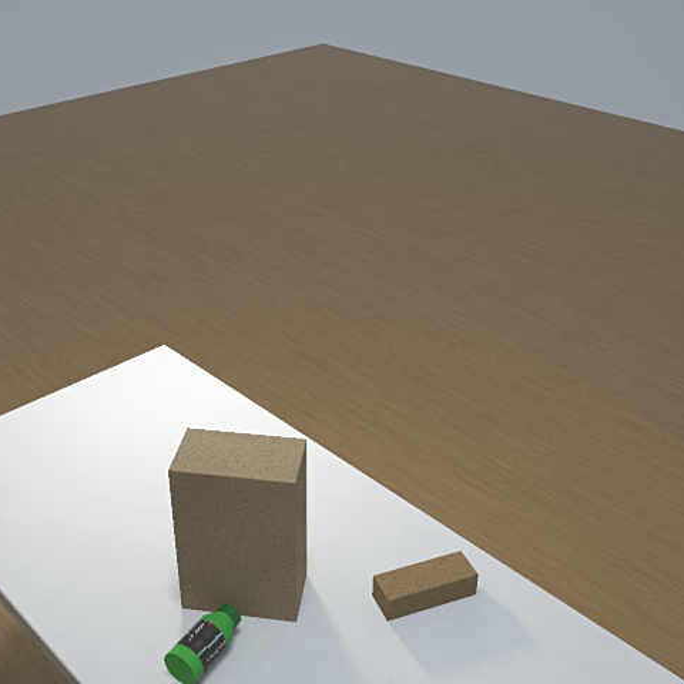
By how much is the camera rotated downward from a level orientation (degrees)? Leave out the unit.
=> 31
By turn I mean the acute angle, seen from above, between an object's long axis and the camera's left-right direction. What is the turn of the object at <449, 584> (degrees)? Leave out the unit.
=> 23
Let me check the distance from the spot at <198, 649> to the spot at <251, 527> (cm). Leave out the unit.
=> 14.7
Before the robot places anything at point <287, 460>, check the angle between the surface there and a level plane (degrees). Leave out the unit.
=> 0
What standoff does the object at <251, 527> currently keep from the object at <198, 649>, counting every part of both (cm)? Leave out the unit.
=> 1.2
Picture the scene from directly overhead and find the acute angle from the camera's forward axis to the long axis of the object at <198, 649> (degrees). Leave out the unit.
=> 30
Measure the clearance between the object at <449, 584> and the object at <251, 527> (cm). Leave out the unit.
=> 8.7
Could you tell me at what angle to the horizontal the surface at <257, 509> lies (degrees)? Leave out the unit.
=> 90
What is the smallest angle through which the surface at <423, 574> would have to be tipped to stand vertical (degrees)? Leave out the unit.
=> 90
